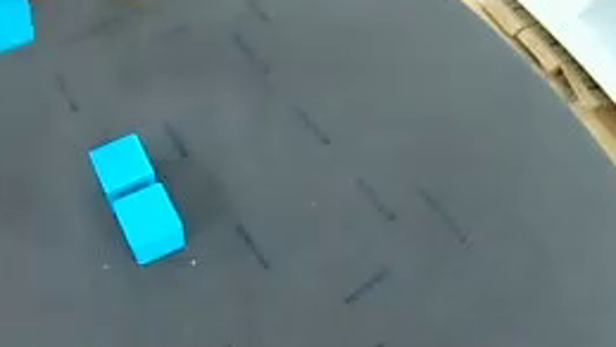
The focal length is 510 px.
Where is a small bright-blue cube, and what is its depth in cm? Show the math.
Location: (146, 212)
Edge pixels: (135, 191), (165, 255)
Size in the image = √((165 − 135)² + (255 − 191)²) = 71 px
True size ≈ 3.9 cm
Depth = focal length × true size ÷ size in the image = 510 × 3.9 ÷ 71 = 28.0 cm
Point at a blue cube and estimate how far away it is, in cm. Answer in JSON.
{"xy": [3, 3], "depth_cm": 24.7}
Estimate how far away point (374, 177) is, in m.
0.33
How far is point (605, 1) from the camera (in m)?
1.43
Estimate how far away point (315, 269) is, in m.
0.29
